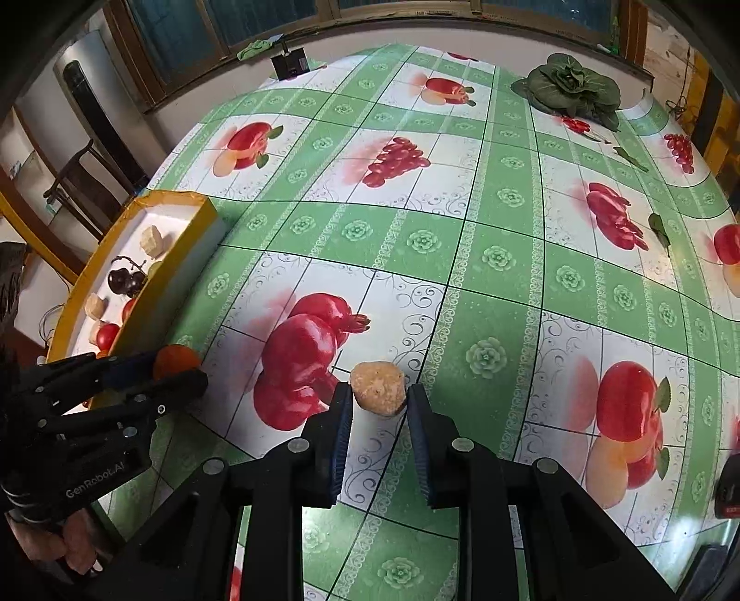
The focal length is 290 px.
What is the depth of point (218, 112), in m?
0.304
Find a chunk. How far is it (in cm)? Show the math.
Pixel: (378, 387)
Opposite edges: (352, 389), (405, 389)
Span in pixels = 405 - 352 = 53 px
Actual span ~ 2.2 cm
Distance from the camera = focal length * actual span / span in pixels = 290 * 2.2 / 53 = 12.0 cm
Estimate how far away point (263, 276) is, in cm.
19.7
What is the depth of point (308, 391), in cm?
15.4
